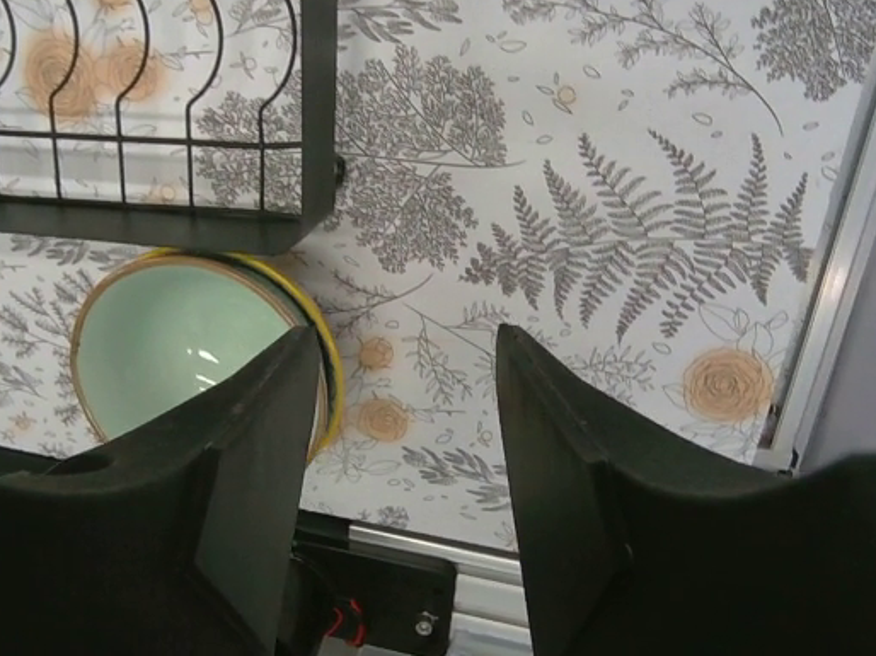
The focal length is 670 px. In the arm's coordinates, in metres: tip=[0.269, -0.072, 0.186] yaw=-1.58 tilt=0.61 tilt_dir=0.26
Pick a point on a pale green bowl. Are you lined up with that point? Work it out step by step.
Pale green bowl: at (169, 324)
Going straight down, the gripper lands at: (479, 191)
Error right in the image ≈ -0.139 m
Error up in the image ≈ -0.060 m
Image right, in the arm's axes = (cos(yaw), sin(yaw)) = (cos(-1.58), sin(-1.58)) = (-0.009, -1.000)
Image up, in the arm's axes = (-sin(yaw), cos(yaw)) = (1.000, -0.009)
Move = error right · image right + error up · image up = -0.139 · (-0.009, -1.000) + (-0.060) · (1.000, -0.009) = (-0.059, 0.140) m
New position = tip + move = (0.269, -0.072) + (-0.059, 0.140) = (0.210, 0.068) m
Distance to move = √((-0.059)² + 0.140²) = 0.152 m
Lined up (within 0.02 m)? 0.152 ≥ 0.02, so no
